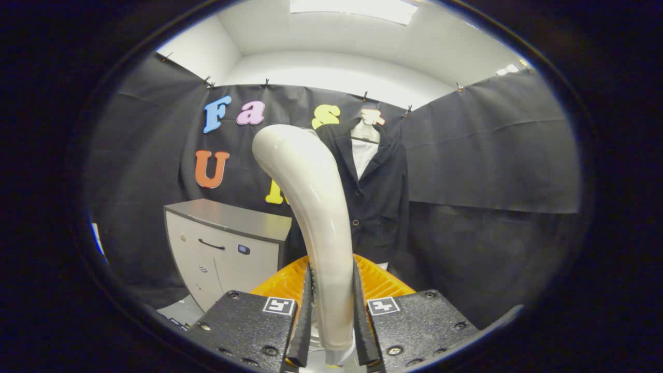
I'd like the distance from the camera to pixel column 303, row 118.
Somewhere near 97.8 centimetres.
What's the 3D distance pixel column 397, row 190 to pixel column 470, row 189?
I'd say 33.1 centimetres.
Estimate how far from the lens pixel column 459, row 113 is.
Approximately 54.9 centimetres.
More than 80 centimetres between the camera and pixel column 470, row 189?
No.
